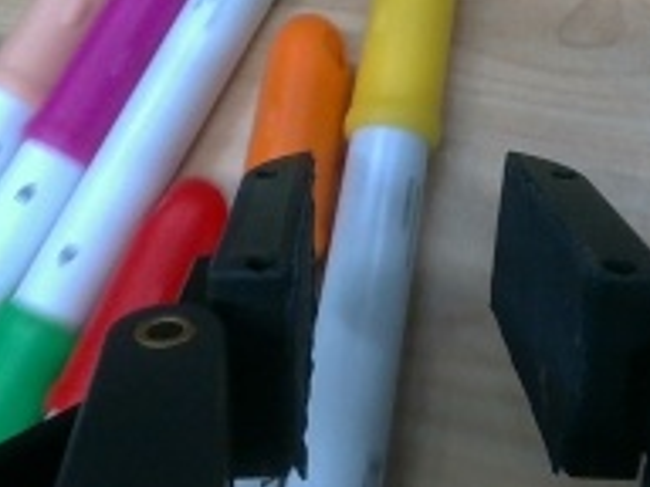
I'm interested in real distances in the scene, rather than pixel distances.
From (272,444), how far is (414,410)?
5.1 centimetres

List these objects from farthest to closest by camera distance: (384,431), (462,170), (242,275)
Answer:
(462,170)
(384,431)
(242,275)

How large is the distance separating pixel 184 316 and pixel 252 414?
0.013m

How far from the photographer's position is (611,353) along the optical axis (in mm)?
74

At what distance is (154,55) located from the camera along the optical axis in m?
0.145

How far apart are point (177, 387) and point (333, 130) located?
0.076 m

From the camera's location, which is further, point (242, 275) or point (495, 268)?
point (495, 268)

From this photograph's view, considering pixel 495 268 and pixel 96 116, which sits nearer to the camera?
pixel 495 268

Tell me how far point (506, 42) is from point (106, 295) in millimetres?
90

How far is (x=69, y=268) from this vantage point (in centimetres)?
13.2

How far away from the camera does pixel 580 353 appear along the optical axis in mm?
76

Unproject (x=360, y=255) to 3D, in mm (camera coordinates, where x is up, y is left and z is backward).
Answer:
(-2, -6, -122)

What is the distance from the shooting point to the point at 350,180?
4.98 inches

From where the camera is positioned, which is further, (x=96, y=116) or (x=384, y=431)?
(x=96, y=116)

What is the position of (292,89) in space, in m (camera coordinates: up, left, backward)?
(0.028, 0.006, -0.133)

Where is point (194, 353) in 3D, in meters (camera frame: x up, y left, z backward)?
(-0.010, 0.012, -0.069)

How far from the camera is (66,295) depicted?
13.1cm

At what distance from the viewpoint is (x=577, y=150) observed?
13.4 centimetres

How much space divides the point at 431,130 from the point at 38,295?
0.075m

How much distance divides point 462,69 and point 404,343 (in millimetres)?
55

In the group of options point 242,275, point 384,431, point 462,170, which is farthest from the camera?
point 462,170

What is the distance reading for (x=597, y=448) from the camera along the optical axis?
0.079m

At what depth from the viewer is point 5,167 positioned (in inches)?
5.68
